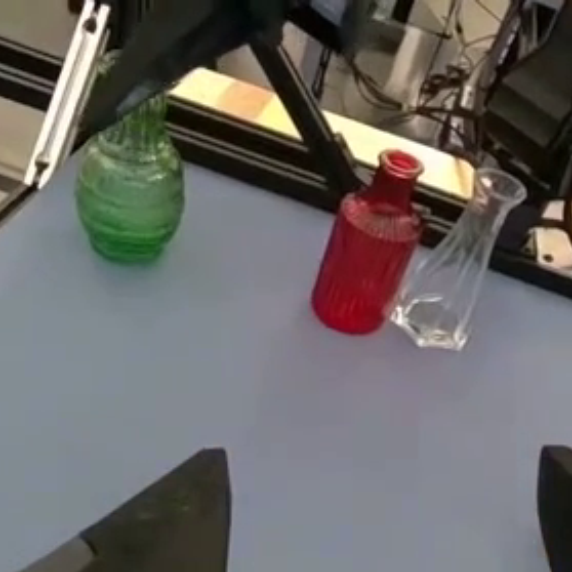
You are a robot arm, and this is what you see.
Which side of the red vase located at [370, 244] would I tap, right or left as seen in the image, to move it farther from the green vase located at [130, 195]?
A. right
B. left
B.

To keep the green vase located at [130, 195] in the shot while discarding one half, right or left, which half goes?
A. left
B. right
B.

